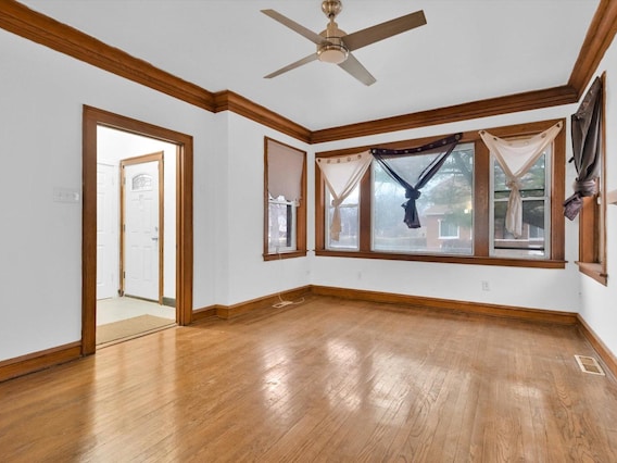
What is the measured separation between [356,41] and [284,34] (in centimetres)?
79

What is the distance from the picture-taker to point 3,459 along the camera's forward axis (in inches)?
63.6

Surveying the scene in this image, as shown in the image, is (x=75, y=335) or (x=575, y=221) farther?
(x=575, y=221)

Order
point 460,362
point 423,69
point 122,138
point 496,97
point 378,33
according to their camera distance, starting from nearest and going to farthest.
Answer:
point 378,33 < point 460,362 < point 423,69 < point 496,97 < point 122,138

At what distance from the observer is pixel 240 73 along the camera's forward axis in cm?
347

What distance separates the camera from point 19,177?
256cm

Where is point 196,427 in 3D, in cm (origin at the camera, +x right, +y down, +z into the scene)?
(-62, 109, 183)

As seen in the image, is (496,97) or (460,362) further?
(496,97)

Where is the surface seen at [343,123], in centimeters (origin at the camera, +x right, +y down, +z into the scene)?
(56, -170, 506)

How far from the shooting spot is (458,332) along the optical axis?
3408 millimetres

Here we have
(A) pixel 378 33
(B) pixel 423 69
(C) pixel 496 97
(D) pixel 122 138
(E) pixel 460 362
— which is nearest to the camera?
(A) pixel 378 33

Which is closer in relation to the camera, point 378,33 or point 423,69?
point 378,33

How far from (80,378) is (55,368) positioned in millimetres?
355

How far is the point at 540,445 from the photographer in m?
1.61

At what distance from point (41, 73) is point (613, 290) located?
4.83 meters

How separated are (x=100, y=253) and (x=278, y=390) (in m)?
4.33

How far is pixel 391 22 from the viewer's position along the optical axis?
1971 millimetres

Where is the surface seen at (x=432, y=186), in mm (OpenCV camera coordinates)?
(1781, -644, 4529)

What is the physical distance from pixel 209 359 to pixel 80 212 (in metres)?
1.69

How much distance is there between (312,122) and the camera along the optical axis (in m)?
5.03

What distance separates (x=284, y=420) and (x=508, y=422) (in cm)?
129

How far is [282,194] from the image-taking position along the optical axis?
16.5 ft

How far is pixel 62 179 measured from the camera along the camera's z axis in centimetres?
280
